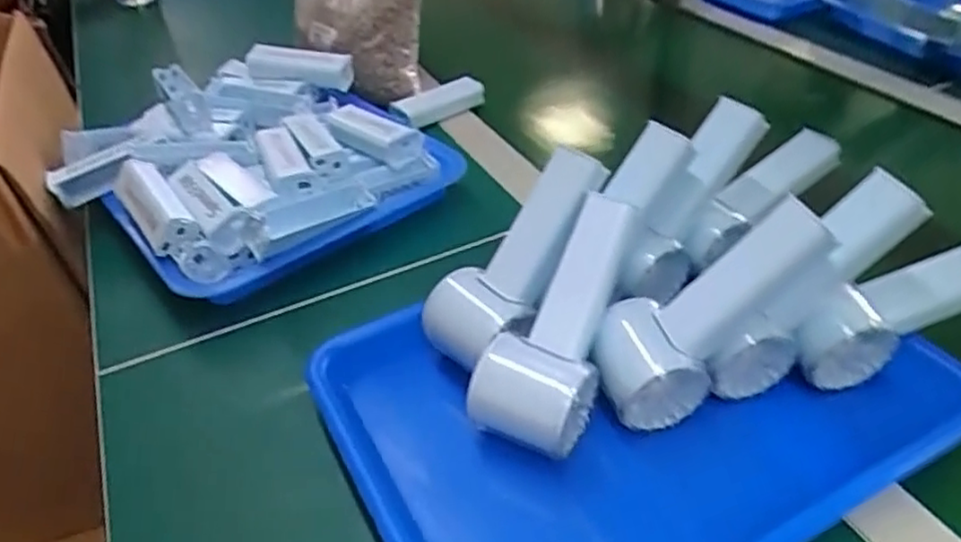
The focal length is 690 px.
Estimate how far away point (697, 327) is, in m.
0.360
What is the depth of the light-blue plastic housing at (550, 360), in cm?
39.6
